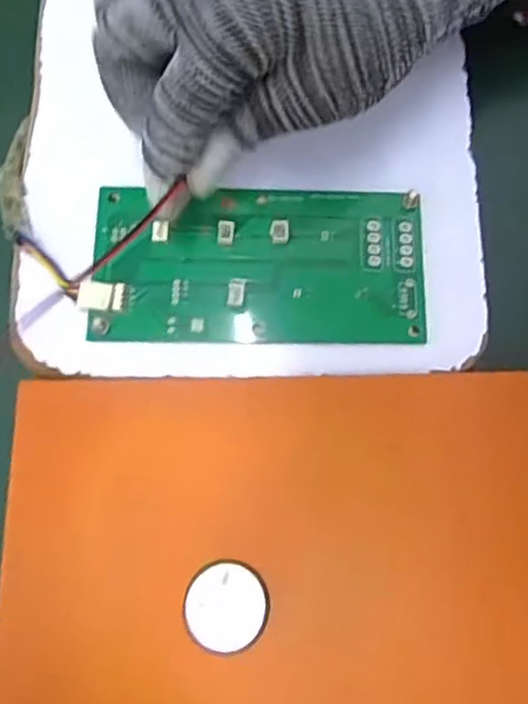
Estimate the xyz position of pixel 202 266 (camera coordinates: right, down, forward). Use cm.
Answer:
(-2.4, -3.8, 28.1)

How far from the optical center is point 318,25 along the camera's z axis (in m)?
0.203

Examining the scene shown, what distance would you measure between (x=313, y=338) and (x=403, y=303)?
0.040 meters

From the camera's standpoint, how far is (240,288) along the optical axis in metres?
0.273

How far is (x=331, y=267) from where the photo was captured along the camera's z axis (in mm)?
280

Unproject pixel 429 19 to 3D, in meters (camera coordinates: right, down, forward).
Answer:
(0.057, -0.116, 0.220)

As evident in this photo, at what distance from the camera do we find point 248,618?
0.841 feet

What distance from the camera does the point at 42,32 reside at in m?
0.299

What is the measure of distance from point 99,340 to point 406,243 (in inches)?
5.16

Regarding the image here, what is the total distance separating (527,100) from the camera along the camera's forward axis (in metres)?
0.352

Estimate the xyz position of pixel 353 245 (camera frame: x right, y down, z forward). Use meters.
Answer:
(0.038, -0.047, 0.282)

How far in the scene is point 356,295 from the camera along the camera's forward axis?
0.278 m

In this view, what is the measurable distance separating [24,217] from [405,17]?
0.554 ft

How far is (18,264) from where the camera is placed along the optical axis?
0.934 ft

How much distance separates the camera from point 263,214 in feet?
0.931
